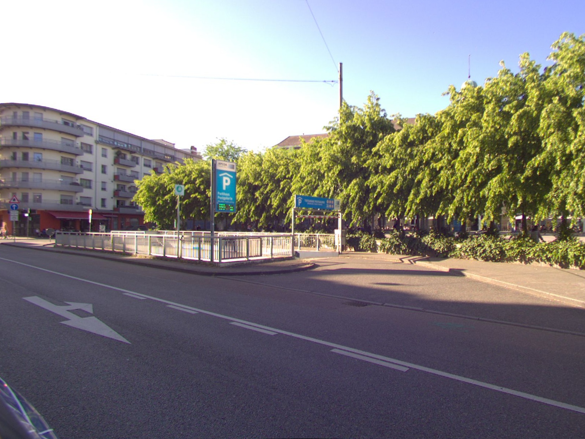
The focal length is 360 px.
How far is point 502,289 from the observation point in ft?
29.4

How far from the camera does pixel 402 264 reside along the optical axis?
48.8 ft

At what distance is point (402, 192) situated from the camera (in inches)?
669

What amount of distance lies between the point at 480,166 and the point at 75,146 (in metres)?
61.4

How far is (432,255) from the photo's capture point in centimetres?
1662

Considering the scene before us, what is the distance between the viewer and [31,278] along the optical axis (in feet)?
36.6

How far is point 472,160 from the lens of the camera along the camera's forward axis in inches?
534

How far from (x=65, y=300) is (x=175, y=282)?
315 cm

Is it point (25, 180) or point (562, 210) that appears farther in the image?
point (25, 180)

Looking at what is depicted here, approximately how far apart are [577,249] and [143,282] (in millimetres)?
13473

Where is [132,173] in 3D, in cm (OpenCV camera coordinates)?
(-3021, -840, 7046)

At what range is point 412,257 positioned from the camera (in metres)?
16.8

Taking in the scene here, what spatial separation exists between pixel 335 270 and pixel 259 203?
1569 cm

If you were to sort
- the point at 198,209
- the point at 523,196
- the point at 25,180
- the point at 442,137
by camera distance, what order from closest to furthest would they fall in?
the point at 523,196
the point at 442,137
the point at 198,209
the point at 25,180

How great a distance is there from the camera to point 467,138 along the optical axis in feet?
44.6

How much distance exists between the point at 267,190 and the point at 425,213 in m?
13.5

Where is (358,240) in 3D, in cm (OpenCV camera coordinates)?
(382, 115, 2076)

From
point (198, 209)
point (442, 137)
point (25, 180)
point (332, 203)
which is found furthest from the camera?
point (25, 180)

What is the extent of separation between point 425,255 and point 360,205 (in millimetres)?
4808

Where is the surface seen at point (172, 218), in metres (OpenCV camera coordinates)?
(-11.20, -0.08, 34.48)

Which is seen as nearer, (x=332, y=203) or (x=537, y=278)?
(x=537, y=278)

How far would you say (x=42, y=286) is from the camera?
949cm

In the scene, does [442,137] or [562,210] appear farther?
[442,137]
